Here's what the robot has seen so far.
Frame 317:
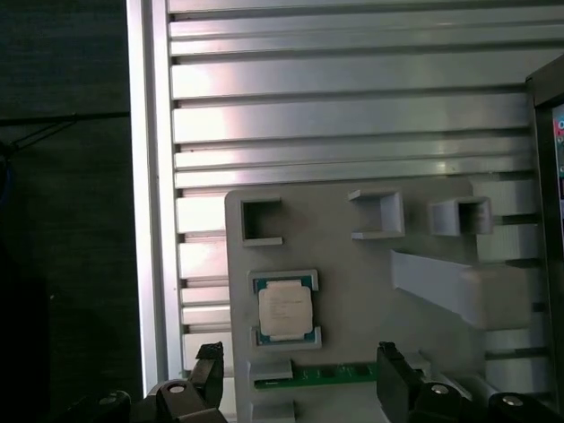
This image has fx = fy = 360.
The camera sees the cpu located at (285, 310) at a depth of 28.9 centimetres.
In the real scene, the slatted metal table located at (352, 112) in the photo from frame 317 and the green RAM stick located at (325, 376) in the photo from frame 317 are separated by 22.6 centimetres, point to point.
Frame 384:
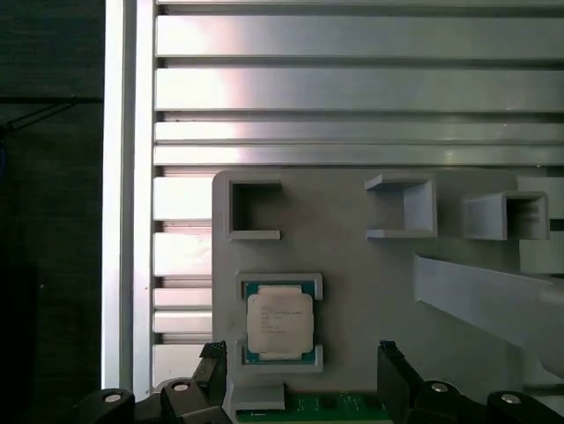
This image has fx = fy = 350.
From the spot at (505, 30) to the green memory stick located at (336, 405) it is 29.4 centimetres.
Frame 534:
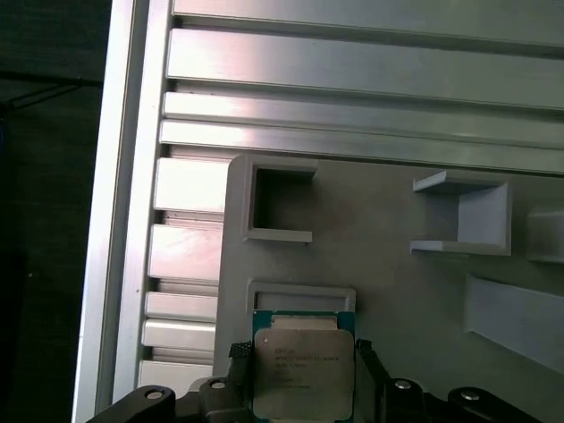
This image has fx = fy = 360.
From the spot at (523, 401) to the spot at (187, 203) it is 22.5 centimetres.
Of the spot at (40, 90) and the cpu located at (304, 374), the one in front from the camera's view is the cpu located at (304, 374).
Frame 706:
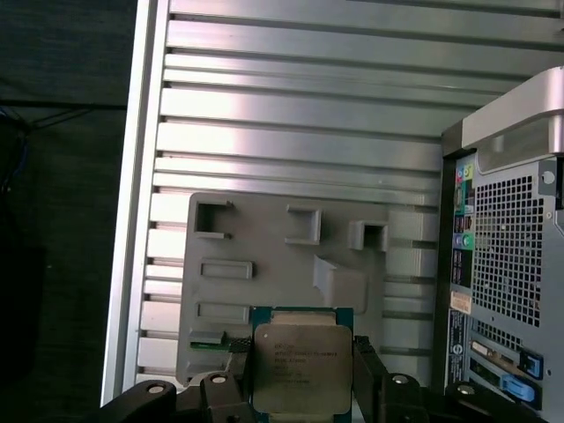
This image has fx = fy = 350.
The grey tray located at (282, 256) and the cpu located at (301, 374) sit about 23.2 centimetres from each other.
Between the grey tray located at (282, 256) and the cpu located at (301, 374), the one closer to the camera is the cpu.
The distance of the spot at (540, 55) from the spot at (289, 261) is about 37.4 centimetres.
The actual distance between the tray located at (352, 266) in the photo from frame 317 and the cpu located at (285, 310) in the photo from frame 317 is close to 6.9 centimetres.
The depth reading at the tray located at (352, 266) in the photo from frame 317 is 30.8 centimetres.
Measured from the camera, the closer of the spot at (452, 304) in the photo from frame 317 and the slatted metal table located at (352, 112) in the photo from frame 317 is the spot at (452, 304) in the photo from frame 317.
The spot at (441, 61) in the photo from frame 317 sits 32.3 centimetres from the camera.
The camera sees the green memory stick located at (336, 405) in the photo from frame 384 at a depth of 22.7 centimetres.
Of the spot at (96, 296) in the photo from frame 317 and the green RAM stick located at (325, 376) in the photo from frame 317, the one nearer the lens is the green RAM stick located at (325, 376) in the photo from frame 317.
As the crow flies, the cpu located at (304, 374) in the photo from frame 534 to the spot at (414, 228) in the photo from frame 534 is 10.6 centimetres.
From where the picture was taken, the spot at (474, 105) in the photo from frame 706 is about 39.6 centimetres away.
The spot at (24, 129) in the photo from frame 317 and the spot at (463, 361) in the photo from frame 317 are 128.2 centimetres apart.
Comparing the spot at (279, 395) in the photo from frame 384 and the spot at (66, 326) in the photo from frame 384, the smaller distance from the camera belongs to the spot at (279, 395) in the photo from frame 384.
